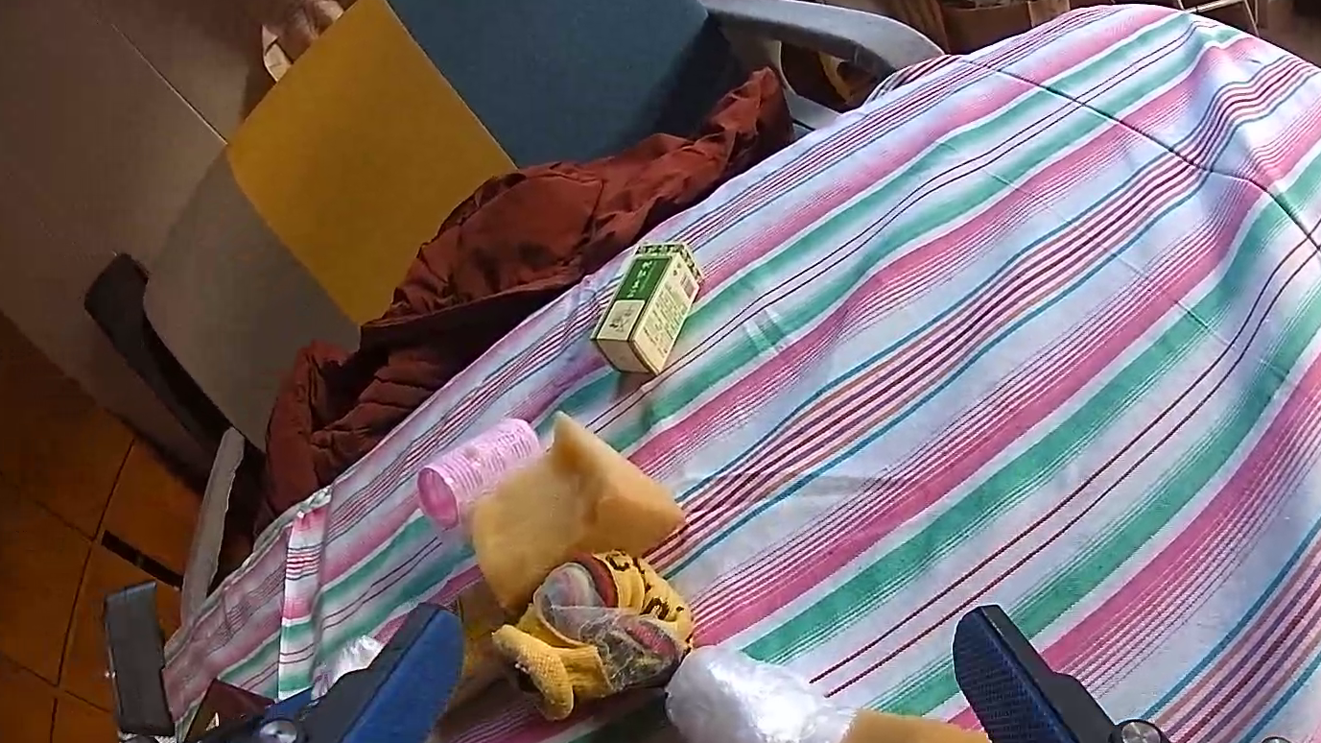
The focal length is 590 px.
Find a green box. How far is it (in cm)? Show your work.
Pixel: (648, 310)
Edge pixels: (619, 371), (679, 242)
Size in the image = sqrt((679 - 619)^2 + (371 - 242)^2) = 142 px
Physical size: about 7.9 cm
Distance from the camera = focal length * physical size / size in the image = 590 * 7.9 / 142 = 32.8 cm
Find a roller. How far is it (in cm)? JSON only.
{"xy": [481, 473], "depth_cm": 25.8}
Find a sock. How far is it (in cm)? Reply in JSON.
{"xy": [595, 616], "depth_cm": 19.1}
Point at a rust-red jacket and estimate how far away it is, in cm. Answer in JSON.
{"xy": [481, 281], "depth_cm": 49.2}
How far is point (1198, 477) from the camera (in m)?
0.155
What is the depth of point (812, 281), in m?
0.298
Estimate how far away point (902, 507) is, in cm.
21.2
